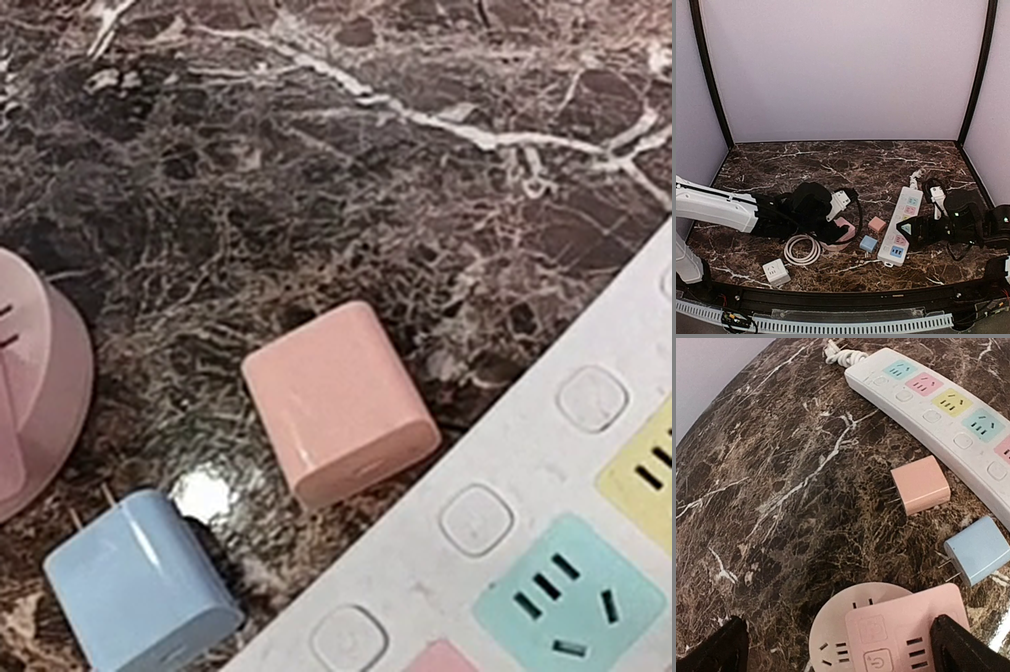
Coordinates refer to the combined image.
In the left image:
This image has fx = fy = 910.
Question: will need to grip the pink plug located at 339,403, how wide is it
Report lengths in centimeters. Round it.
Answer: 4 centimeters

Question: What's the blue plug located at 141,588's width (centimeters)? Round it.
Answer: 4 centimeters

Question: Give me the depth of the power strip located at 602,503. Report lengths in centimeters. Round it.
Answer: 20 centimeters

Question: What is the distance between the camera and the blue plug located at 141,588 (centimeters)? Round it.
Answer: 24 centimeters

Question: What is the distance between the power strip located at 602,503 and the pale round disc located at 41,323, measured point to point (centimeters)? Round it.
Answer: 18 centimeters

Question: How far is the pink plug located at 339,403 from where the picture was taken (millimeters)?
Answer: 241 millimeters

